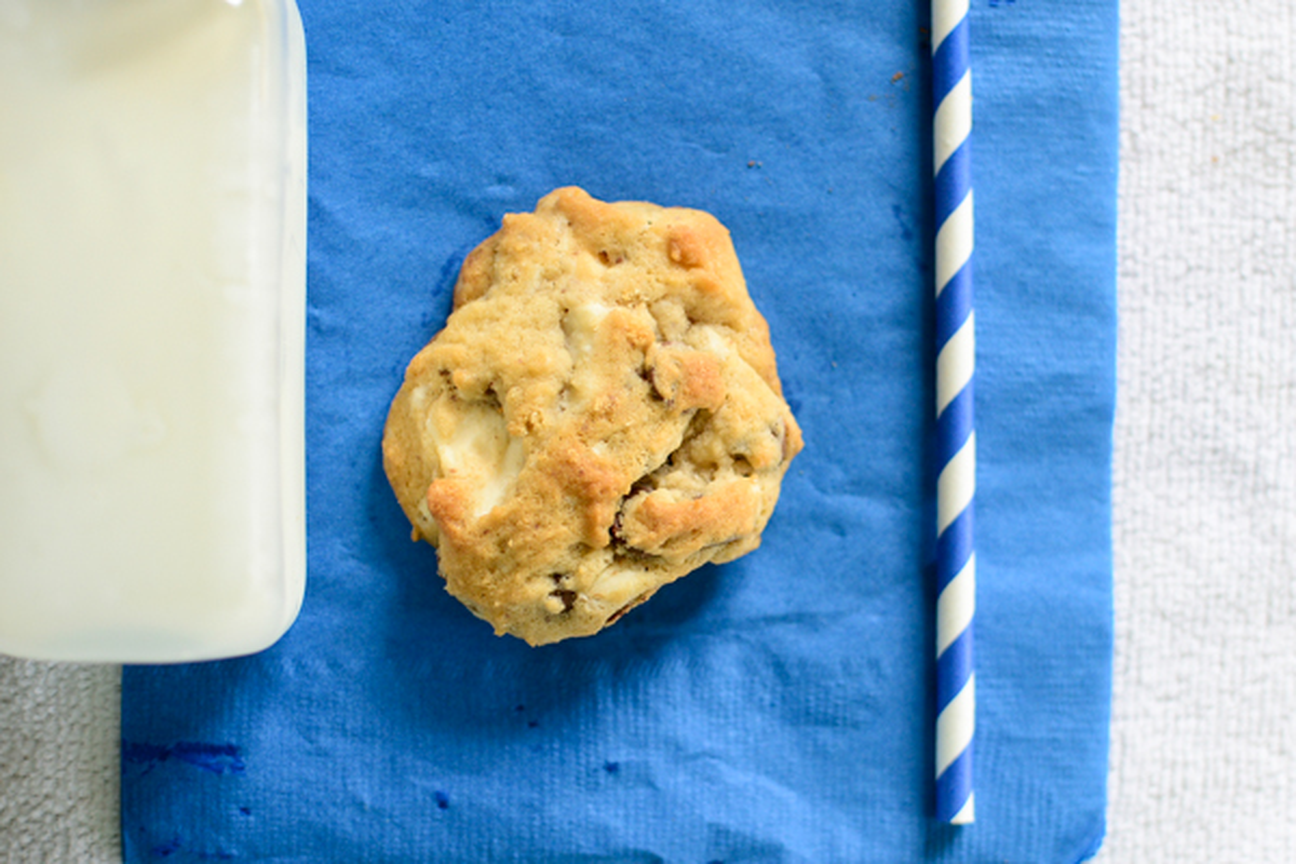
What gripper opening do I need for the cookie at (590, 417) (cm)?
Maybe 5.7 cm.

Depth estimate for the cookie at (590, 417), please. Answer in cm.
18.4 cm, roughly.

